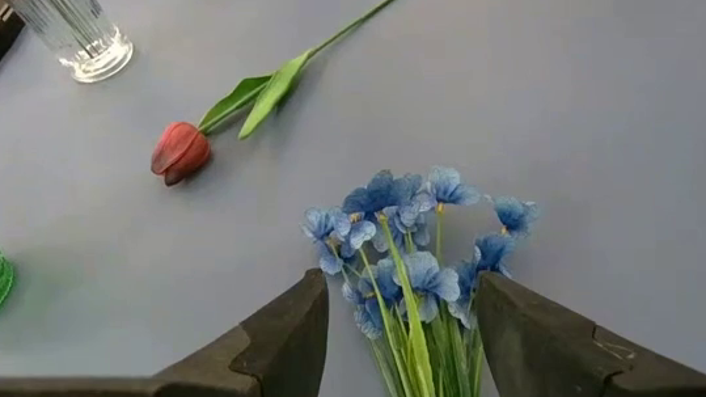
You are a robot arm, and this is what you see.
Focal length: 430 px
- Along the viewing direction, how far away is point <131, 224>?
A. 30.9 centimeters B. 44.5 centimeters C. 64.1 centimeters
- A.
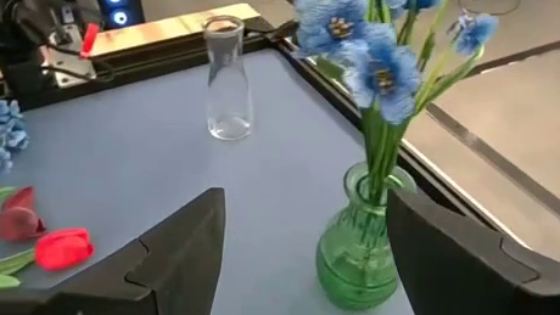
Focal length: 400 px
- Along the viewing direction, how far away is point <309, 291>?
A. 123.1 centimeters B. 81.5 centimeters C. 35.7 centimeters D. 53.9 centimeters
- C.
